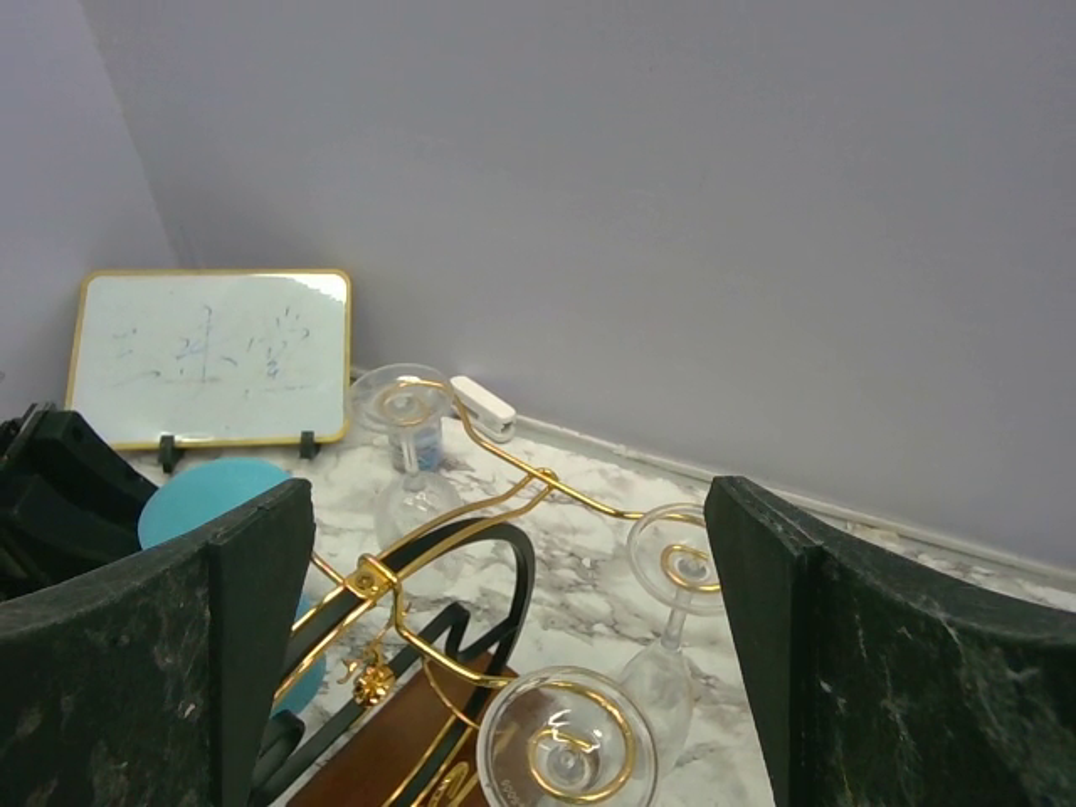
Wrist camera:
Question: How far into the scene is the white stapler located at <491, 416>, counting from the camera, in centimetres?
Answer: 77.1 cm

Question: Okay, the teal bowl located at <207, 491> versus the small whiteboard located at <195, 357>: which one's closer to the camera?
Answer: the teal bowl

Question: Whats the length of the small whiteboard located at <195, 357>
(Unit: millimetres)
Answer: 299 mm

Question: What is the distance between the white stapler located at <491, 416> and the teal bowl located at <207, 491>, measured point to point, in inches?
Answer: 17.8 in

